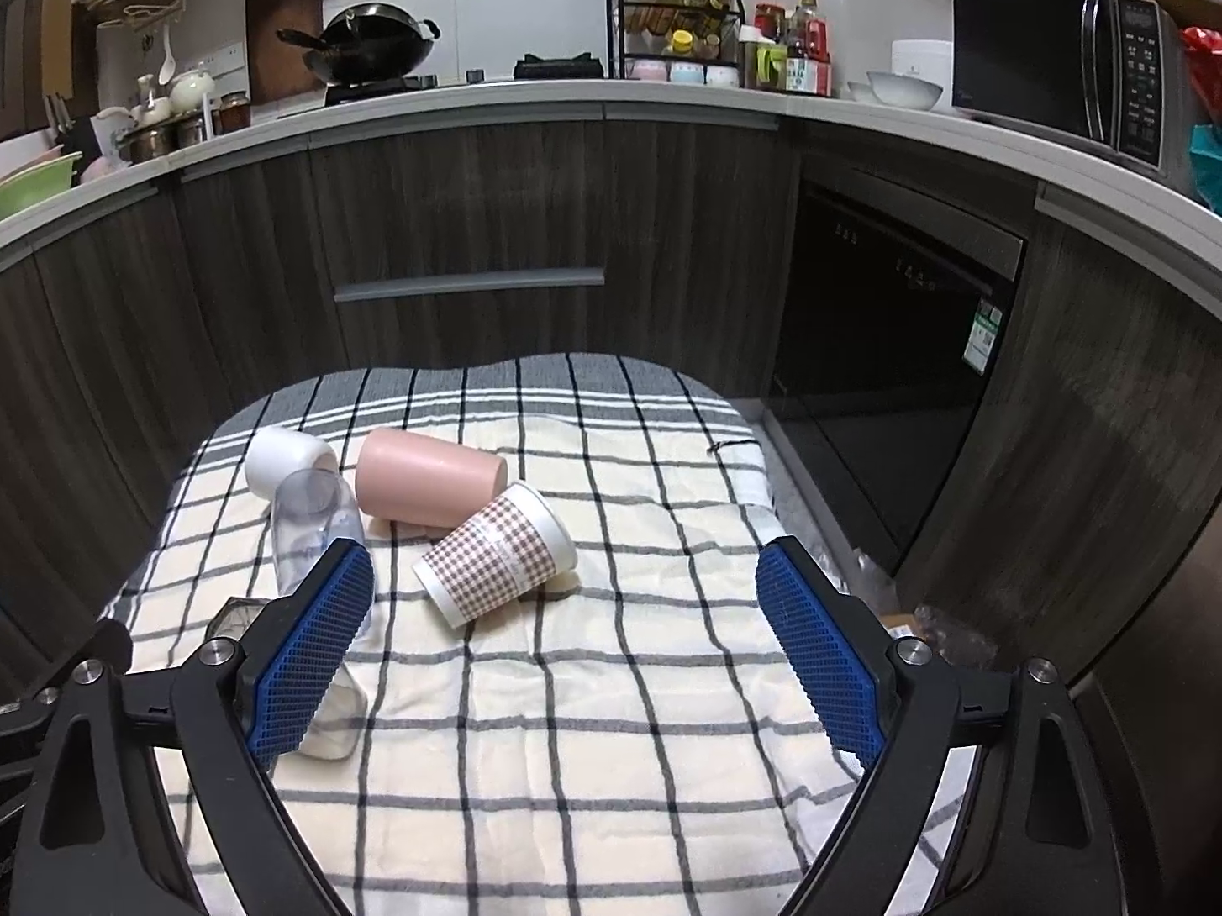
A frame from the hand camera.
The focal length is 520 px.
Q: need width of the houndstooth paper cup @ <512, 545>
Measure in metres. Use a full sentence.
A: The span of the houndstooth paper cup @ <512, 545> from edge to edge is 0.058 metres.
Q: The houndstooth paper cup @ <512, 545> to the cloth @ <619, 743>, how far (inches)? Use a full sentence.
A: From the houndstooth paper cup @ <512, 545> to the cloth @ <619, 743> it is 5.5 inches.
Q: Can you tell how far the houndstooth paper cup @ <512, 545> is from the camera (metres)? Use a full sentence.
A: In camera coordinates, the houndstooth paper cup @ <512, 545> has a depth of 0.312 metres.
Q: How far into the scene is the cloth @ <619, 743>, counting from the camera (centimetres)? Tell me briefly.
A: The camera is separated from the cloth @ <619, 743> by 24.8 centimetres.
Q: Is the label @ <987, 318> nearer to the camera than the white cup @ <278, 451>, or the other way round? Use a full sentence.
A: Between the white cup @ <278, 451> and the label @ <987, 318>, the one that comes first in depth is the white cup.
